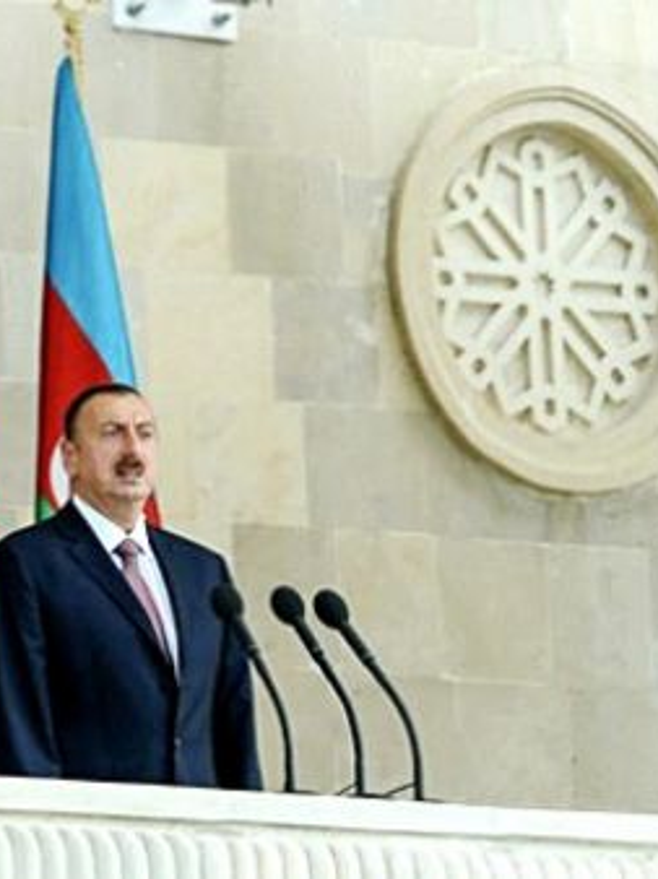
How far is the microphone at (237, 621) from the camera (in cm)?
1082.0
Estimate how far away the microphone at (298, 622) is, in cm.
1071.1
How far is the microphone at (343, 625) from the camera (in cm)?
1069.5
